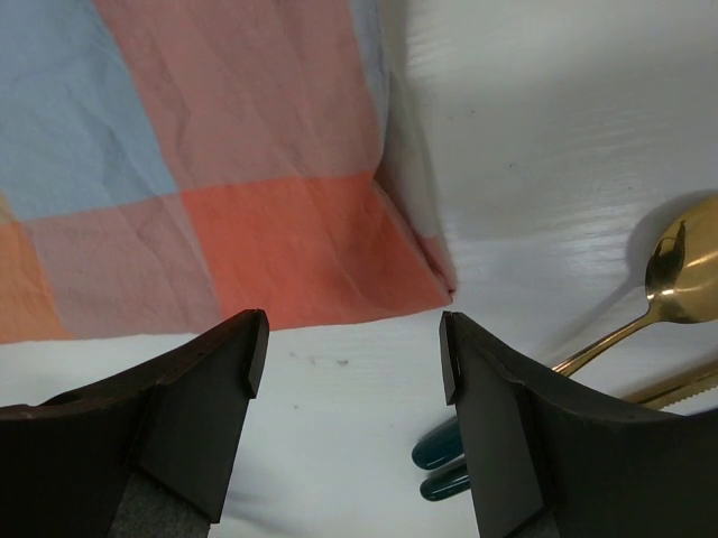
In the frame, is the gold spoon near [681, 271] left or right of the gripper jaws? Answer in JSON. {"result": "right"}
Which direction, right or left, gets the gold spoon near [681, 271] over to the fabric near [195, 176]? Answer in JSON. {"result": "left"}
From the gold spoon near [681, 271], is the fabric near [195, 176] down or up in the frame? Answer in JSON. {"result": "up"}
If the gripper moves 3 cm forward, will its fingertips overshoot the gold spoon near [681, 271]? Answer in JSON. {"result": true}
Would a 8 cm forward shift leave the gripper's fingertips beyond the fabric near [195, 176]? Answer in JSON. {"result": true}
